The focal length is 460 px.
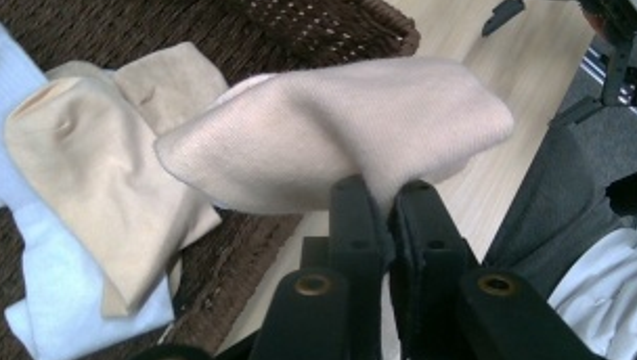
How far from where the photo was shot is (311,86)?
118 mm

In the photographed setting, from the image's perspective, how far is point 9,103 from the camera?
10.54 inches

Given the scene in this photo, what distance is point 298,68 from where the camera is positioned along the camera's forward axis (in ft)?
1.18

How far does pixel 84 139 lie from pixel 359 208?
0.761 ft

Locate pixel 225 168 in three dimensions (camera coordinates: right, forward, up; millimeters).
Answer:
(-26, 128, 3)

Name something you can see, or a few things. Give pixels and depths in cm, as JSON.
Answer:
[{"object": "tan sock", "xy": [91, 174], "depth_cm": 27.6}, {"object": "pinkish-beige sock", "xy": [353, 137], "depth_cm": 11.7}]

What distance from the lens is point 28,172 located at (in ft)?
0.86

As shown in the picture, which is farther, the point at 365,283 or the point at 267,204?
the point at 267,204

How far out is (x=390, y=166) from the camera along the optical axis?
0.373 feet

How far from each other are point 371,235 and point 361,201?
0.02 metres

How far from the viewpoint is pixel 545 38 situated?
1.458 ft

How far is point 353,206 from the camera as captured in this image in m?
0.10

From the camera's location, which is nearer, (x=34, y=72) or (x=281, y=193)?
(x=281, y=193)

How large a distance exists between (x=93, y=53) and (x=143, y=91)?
5.2cm

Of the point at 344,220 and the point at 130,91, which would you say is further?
the point at 130,91

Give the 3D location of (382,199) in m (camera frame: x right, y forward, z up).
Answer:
(0.016, 0.113, -0.005)

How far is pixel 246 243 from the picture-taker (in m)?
0.28

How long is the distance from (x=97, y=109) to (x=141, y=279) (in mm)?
103
